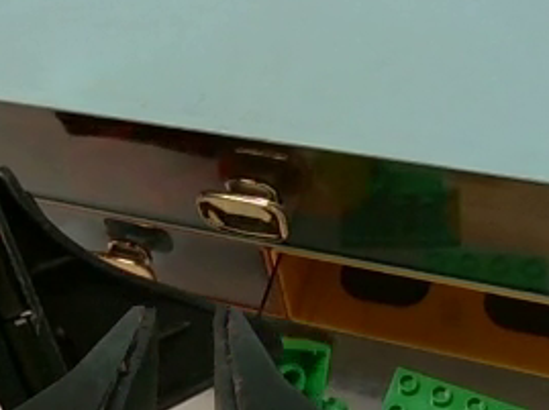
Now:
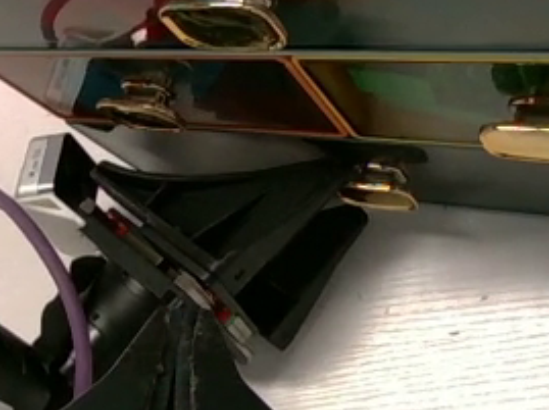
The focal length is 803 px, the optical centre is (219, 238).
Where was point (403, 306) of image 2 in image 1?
out of view
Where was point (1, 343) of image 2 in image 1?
moved
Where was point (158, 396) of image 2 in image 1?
on the gripper
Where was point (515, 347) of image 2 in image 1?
out of view
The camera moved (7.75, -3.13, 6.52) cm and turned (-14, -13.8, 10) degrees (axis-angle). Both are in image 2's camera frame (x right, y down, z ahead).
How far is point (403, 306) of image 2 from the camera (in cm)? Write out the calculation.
Same point in image 1: out of view, so can't triangulate
Estimated depth ≈ 39.3 cm
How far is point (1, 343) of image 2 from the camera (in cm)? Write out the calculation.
Same point in image 1: it moved, so can't triangulate
Estimated depth ≈ 30.7 cm
